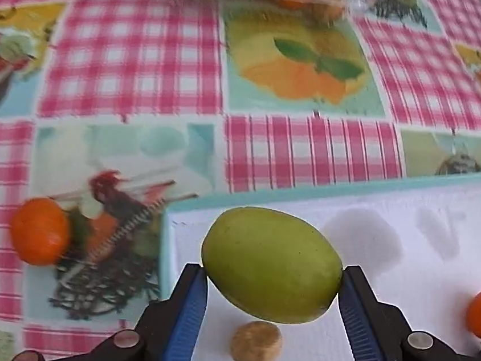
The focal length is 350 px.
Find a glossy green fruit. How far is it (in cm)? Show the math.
Position in the image: (267, 261)
Endpoints: (209, 229), (332, 299)
Apparent size = √((332 − 209)² + (299 − 229)²) = 142 px
Actual size ≈ 4.8 cm
Depth = focal length × actual size ÷ apparent size = 350 × 4.8 ÷ 142 = 11.8 cm
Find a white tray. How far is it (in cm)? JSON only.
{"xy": [454, 225], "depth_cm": 23.2}
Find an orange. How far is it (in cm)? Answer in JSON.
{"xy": [39, 225], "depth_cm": 14.6}
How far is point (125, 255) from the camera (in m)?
0.18
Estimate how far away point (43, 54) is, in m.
0.20
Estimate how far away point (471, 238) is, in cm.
23.1
